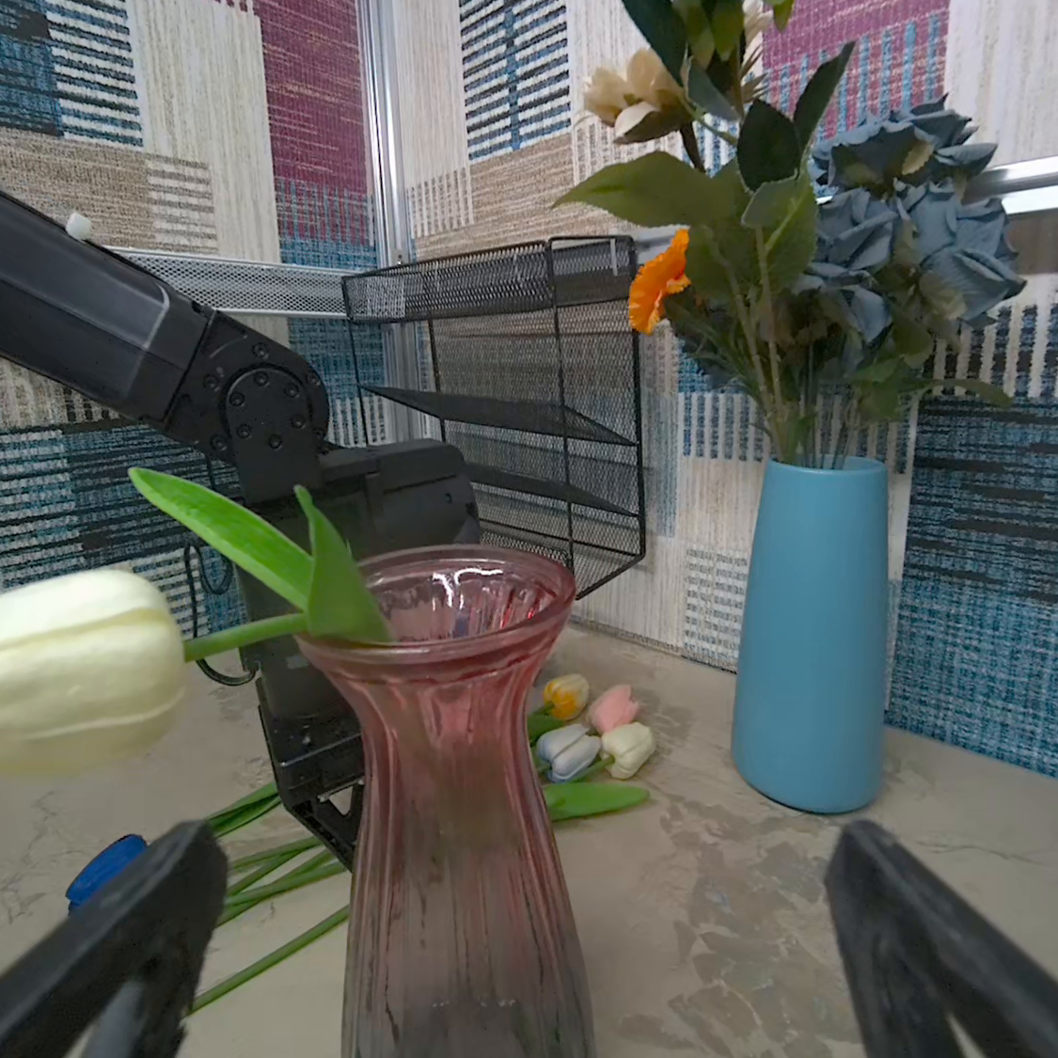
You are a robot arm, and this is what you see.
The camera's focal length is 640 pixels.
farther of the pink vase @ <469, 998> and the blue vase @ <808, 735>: The blue vase.
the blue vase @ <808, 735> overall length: 211 mm.
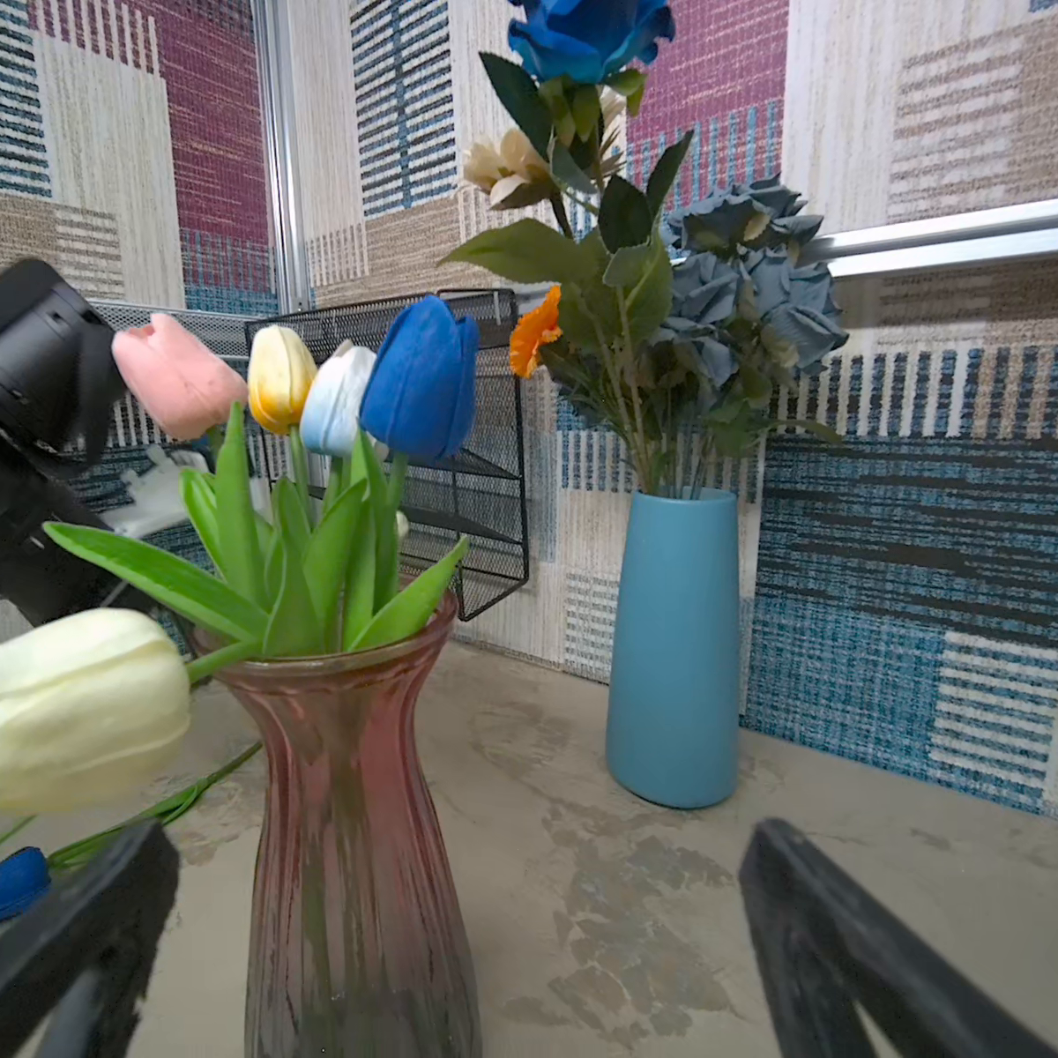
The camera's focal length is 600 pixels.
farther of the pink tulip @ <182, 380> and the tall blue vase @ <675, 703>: The tall blue vase.
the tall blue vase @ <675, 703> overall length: 211 mm.
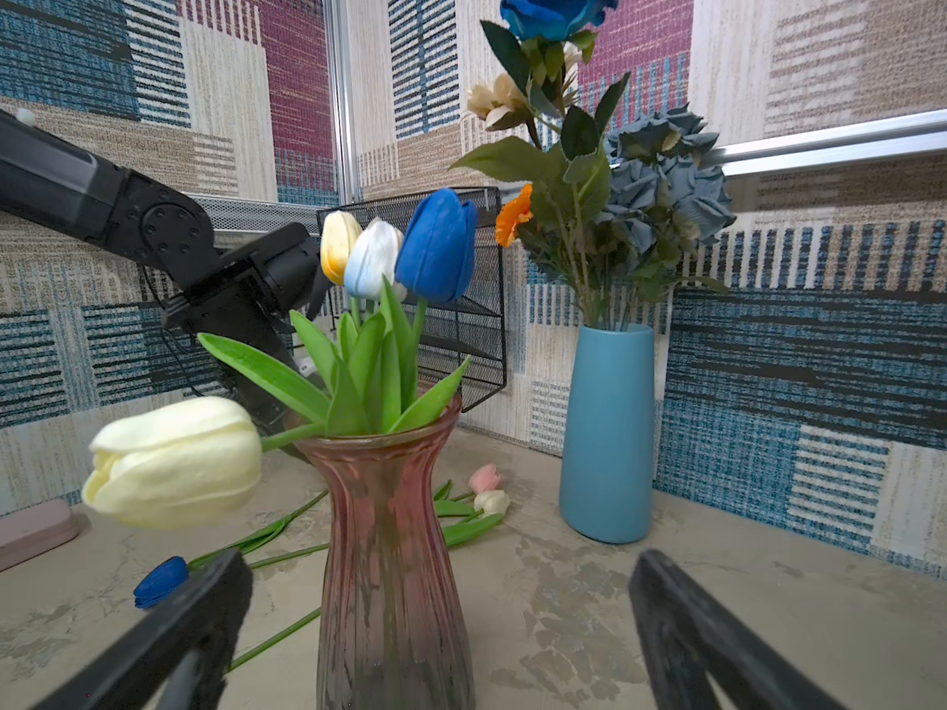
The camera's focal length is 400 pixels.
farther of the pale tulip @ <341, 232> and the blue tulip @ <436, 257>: The pale tulip.
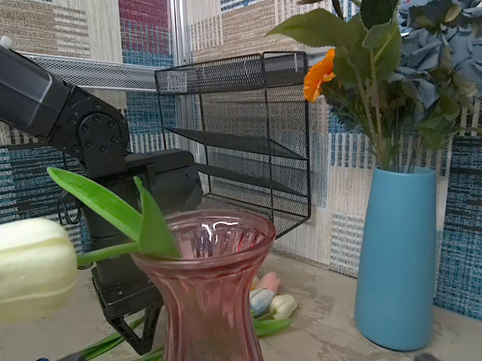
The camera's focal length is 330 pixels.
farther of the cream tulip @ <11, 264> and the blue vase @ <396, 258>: The blue vase.
